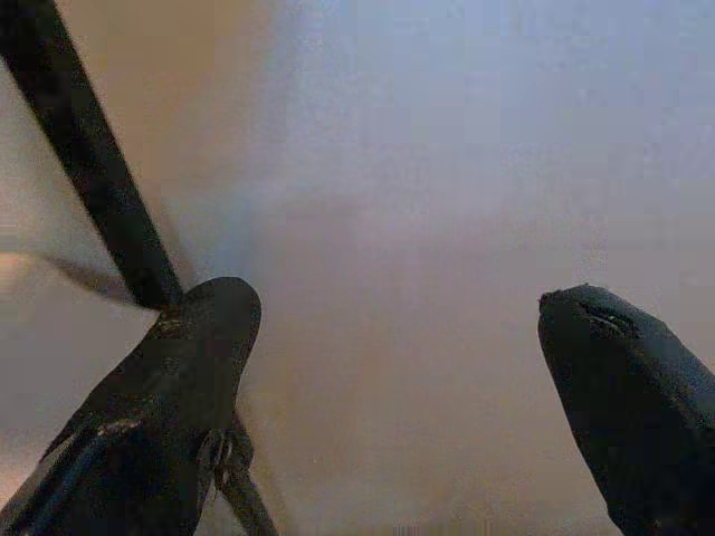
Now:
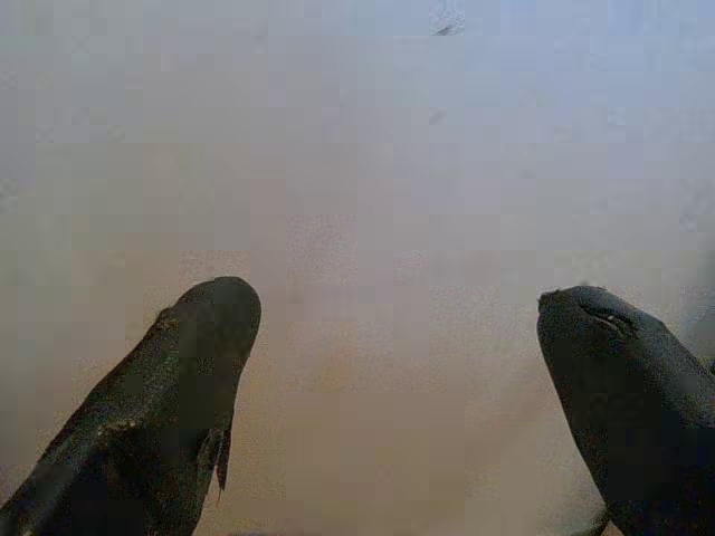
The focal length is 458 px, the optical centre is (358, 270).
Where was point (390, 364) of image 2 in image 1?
[687, 341]
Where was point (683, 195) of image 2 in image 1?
out of view
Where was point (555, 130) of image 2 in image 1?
out of view
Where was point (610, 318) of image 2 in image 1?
on the gripper
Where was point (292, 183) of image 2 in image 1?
[685, 58]
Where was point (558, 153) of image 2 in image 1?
out of view
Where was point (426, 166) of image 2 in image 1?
out of view
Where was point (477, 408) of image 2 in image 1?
out of view
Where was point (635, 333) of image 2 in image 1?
on the gripper
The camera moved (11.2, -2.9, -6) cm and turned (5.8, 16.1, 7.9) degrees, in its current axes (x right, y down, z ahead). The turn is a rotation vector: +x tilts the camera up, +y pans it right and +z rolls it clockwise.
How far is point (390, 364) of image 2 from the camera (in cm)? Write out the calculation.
Match in image 1: (687, 341)
Lens distortion: small
With the camera's turn undone = (687, 341) rotated by (-5.8, -16.1, -7.9) degrees = (533, 344)
Disparity in x = 533 - 390 = 143 px
Pixels from centre = 533 - 358 = 175 px
Depth = (focal length × move right - pixels from centre × move ahead) / disparity = (458 × 11.2 - 175 × (-6)) / 143 = (5129.6 - (-1050)) / 143 = 6179.6 / 143 = 43.2 cm
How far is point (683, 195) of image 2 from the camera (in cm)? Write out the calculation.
Match in image 1: out of view, so can't triangulate
Depth ≈ 38.7 cm
